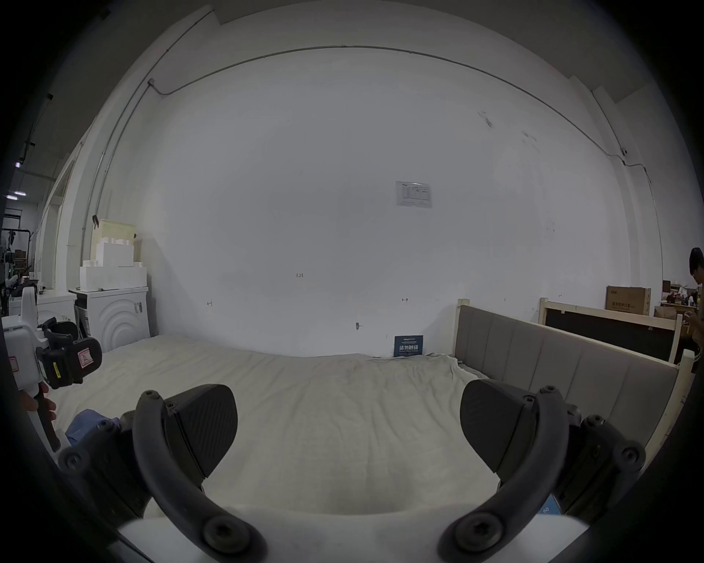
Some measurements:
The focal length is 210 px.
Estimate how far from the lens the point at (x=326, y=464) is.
Roughly 14.9 in.

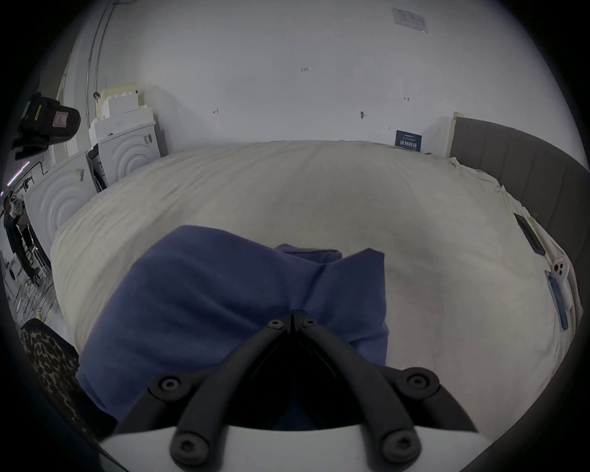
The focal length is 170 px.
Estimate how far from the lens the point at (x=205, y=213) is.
Roughly 10.1 in.

